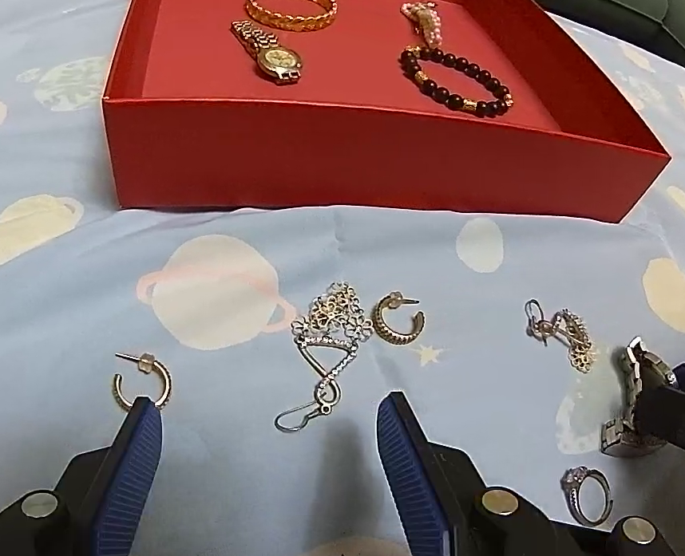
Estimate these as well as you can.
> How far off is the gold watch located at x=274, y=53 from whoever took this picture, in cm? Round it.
23 cm
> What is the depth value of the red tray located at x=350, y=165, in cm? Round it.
17 cm
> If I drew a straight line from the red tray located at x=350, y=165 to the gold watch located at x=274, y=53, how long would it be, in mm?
103 mm
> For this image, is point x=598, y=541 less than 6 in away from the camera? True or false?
true
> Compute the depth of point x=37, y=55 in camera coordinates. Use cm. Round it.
21 cm
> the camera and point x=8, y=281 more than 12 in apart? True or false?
false
